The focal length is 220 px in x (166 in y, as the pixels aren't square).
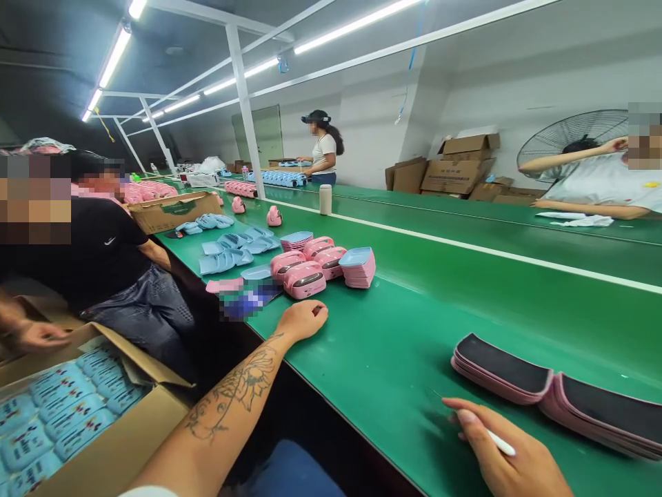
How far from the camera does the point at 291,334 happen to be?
427mm

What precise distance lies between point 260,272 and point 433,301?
489 millimetres

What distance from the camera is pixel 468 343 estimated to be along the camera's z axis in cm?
43.8

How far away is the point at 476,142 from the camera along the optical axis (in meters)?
2.443

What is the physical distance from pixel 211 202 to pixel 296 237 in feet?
2.211

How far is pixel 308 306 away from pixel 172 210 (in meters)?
0.932

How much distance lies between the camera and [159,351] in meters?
0.661

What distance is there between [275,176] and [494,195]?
8.343 feet

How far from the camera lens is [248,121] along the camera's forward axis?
1183 millimetres

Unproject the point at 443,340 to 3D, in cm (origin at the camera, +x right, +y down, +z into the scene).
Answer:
(22.5, 25.1, 49.6)

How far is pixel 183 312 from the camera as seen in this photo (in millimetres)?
745

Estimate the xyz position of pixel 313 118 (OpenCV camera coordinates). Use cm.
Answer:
(-15.3, -141.3, 178.5)

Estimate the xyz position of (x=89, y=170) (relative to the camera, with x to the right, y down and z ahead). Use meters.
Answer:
(-1.235, -0.538, 0.913)

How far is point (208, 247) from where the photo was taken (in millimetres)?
761

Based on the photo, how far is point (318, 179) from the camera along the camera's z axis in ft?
6.954

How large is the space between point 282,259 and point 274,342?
27.0cm

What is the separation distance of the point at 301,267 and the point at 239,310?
0.214m

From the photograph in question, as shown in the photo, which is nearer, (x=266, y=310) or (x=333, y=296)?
(x=266, y=310)

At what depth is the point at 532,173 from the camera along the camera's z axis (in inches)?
54.31
